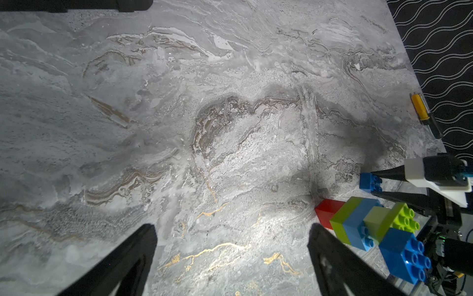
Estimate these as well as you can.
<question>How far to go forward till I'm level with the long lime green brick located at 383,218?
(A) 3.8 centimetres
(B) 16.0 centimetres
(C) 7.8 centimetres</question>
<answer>C</answer>
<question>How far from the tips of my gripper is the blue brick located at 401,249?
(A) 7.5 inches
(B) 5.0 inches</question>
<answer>A</answer>
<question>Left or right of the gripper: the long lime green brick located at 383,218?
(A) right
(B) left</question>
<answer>A</answer>
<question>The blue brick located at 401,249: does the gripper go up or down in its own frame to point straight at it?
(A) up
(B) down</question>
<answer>B</answer>
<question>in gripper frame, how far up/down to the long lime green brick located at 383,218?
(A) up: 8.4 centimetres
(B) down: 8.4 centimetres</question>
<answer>B</answer>
